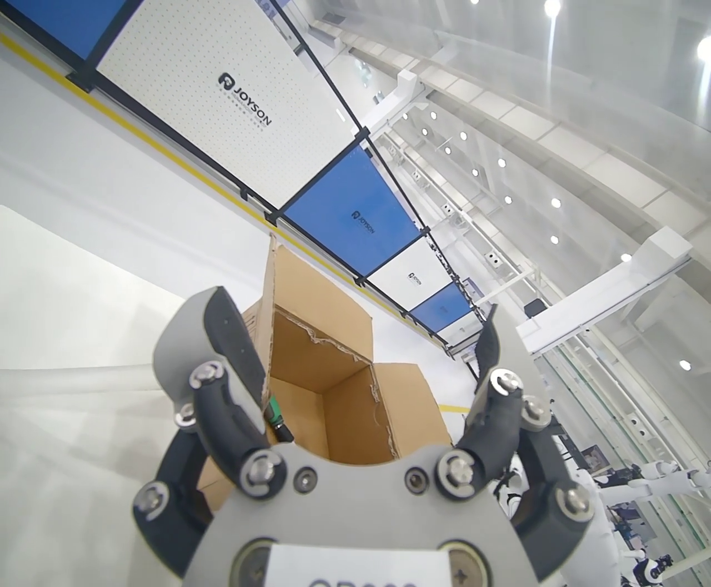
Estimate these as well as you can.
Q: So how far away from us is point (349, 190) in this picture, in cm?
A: Roughly 250.2cm from the viewpoint.
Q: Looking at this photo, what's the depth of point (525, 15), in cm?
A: I'd say 383.3cm.
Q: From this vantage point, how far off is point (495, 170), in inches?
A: Maybe 252.3in.
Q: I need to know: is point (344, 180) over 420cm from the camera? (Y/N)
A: N.
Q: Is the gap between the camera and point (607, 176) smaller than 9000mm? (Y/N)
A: Y.
